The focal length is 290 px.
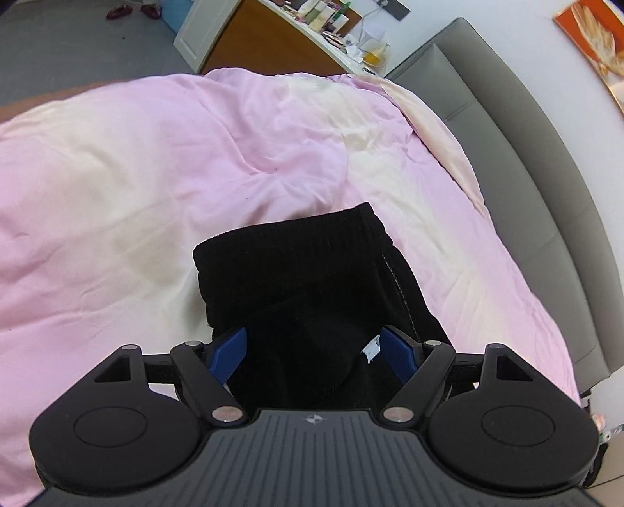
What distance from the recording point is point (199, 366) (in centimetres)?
8.0

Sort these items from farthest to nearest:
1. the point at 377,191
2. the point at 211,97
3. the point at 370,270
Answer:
the point at 377,191, the point at 211,97, the point at 370,270

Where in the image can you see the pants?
(308,280)

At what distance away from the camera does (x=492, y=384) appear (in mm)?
64

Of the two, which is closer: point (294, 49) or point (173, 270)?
point (173, 270)

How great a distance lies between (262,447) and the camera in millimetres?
50

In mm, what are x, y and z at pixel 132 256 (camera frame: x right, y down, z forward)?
(-127, -2, 177)

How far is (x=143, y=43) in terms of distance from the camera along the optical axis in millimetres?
1080

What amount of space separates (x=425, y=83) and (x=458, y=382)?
46.34 inches

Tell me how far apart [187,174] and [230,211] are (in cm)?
5.4

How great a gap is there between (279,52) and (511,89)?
0.95 m

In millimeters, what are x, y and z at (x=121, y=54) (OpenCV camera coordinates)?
(-969, -1030, 954)

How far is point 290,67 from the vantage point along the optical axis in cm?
99.5

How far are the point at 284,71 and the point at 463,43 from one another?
0.76 metres

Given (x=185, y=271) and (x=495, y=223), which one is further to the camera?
(x=495, y=223)

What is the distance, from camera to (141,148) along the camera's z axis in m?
0.20

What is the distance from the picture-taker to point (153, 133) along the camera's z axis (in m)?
0.21

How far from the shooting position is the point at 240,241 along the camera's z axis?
159mm

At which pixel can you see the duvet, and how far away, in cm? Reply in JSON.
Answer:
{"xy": [156, 163], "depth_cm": 21.0}
